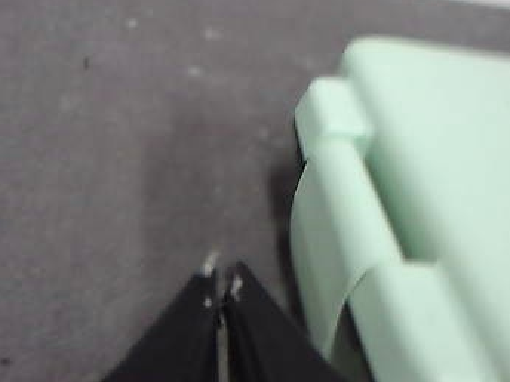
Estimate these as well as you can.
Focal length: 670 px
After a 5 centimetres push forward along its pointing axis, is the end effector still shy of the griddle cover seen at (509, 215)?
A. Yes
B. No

A

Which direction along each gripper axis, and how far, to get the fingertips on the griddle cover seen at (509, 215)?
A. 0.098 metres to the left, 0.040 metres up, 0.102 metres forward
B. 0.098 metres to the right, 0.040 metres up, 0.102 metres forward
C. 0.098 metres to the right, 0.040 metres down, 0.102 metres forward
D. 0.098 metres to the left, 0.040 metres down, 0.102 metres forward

C

